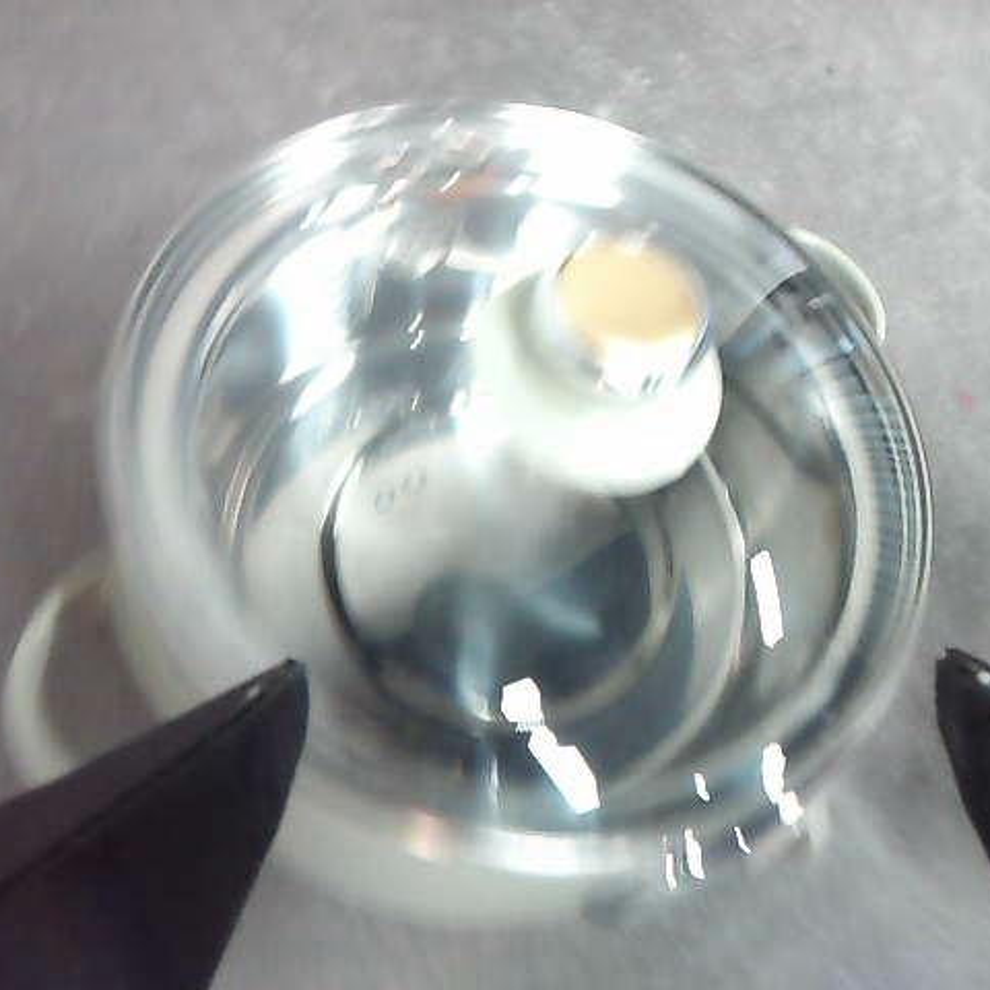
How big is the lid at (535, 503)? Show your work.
Real size ~ 23.4 cm
Edge pixels: (159, 258), (860, 715)
Apparent size = sqrt((860 - 159)**2 + (715 - 258)**2) = 837 px
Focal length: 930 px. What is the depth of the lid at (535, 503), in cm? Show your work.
Distance = focal length * real size / apparent size = 930 * 23.4 / 837 = 26.0 cm
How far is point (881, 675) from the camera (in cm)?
26.8
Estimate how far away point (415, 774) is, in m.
0.226
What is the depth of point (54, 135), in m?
0.438
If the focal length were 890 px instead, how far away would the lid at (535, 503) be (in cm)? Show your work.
Distance = focal length * real size / apparent size = 890 * 23.4 / 837 = 24.9 cm
